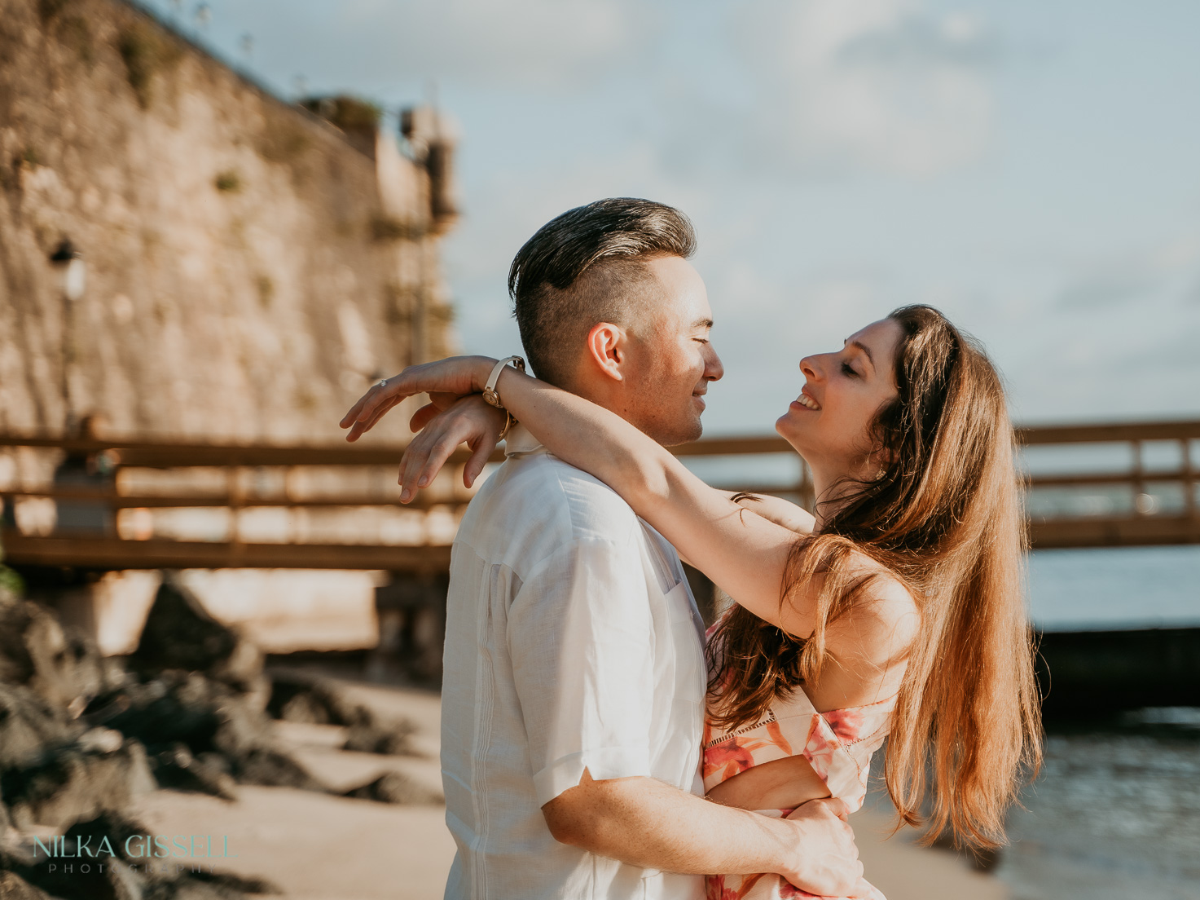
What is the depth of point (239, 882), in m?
4.406
